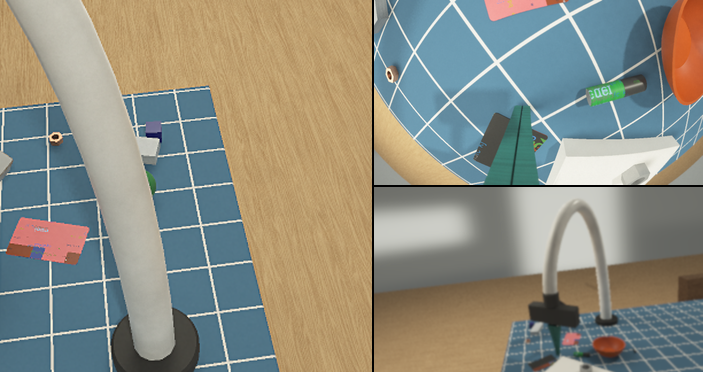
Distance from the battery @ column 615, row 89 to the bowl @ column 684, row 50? I get 3.8 inches.
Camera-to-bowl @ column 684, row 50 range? About 3.2 inches from the camera.
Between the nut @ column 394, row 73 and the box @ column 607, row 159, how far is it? Best guess: 9.1 inches.
